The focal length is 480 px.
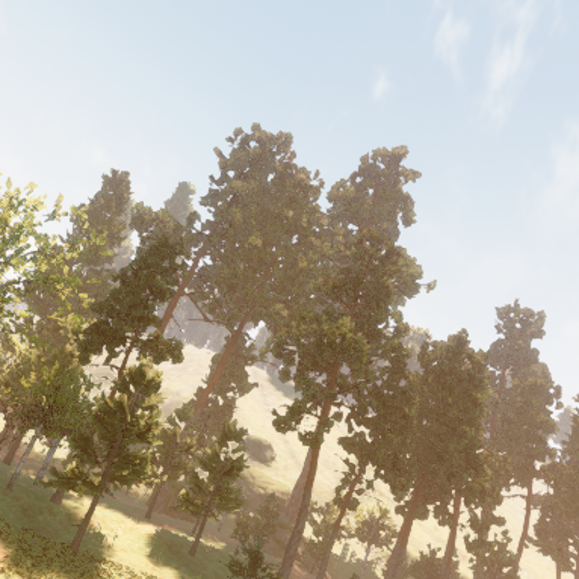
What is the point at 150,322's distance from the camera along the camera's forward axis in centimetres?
3901

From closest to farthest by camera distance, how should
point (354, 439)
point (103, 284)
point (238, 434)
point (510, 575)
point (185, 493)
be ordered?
1. point (185, 493)
2. point (238, 434)
3. point (354, 439)
4. point (510, 575)
5. point (103, 284)

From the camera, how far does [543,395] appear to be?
66.2m

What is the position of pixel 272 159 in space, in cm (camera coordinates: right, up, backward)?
(-276, 1938, -7346)

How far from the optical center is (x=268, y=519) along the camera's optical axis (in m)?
50.7

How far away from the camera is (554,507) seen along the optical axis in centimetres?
6050

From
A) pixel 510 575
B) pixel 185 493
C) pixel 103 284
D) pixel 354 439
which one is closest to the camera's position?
pixel 185 493

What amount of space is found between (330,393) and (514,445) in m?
35.9

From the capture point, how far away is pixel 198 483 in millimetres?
41075

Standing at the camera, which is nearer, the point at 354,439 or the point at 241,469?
the point at 241,469

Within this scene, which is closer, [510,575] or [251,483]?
[510,575]

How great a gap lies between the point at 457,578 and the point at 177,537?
39027 millimetres

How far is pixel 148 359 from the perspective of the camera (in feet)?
118

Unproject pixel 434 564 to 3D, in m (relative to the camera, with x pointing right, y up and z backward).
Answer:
(16.26, -31.23, -54.69)

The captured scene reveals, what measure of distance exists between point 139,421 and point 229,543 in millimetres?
23337

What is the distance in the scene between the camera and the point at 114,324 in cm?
4152

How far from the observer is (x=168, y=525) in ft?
149

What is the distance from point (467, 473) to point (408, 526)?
8.22 meters

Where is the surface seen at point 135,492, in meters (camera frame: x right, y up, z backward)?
(-20.04, -26.20, -60.17)

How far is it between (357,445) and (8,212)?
3646 cm

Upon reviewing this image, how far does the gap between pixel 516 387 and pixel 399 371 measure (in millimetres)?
32164

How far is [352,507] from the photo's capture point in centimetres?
4861

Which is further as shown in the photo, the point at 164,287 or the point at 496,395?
the point at 496,395
